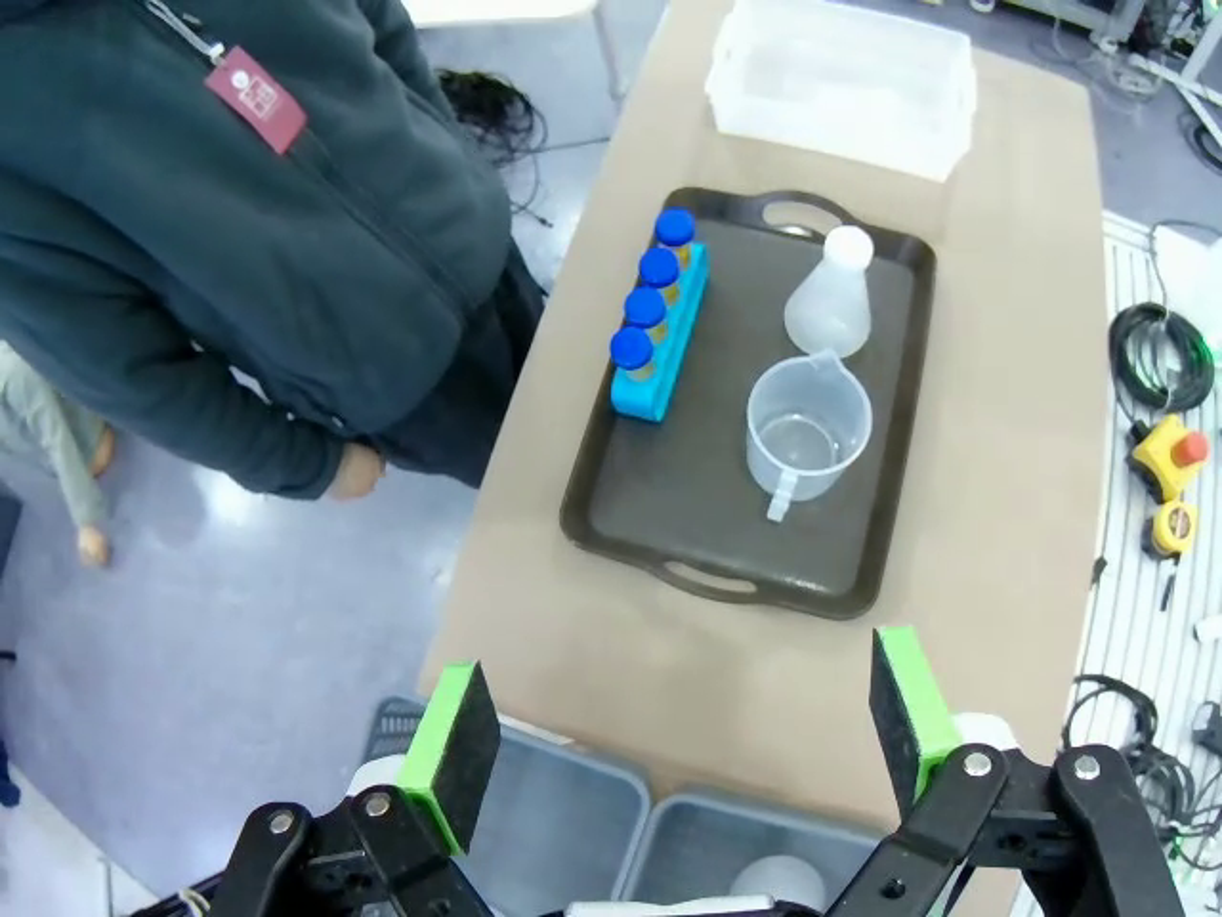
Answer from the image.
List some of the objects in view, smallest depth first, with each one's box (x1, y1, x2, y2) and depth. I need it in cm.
- red name badge: [204, 48, 307, 155], 39.7 cm
- gray plastic bin: [624, 791, 882, 906], 54.2 cm
- gray plastic bin: [369, 699, 651, 917], 56.2 cm
- clear plastic container: [640, 246, 682, 306], 56.6 cm
- clear plastic container: [785, 225, 874, 359], 56.9 cm
- clear plastic container: [655, 208, 695, 269], 57.2 cm
- clear plastic container: [609, 327, 655, 382], 59.0 cm
- clear plastic container: [624, 287, 668, 346], 59.7 cm
- blue tube rack: [611, 243, 710, 422], 60.2 cm
- dark brown serving tray: [561, 187, 936, 619], 62.8 cm
- clear plastic measuring cup: [747, 350, 873, 522], 63.0 cm
- black cable coil: [1109, 302, 1214, 413], 71.3 cm
- clear plastic container: [706, 0, 976, 181], 72.0 cm

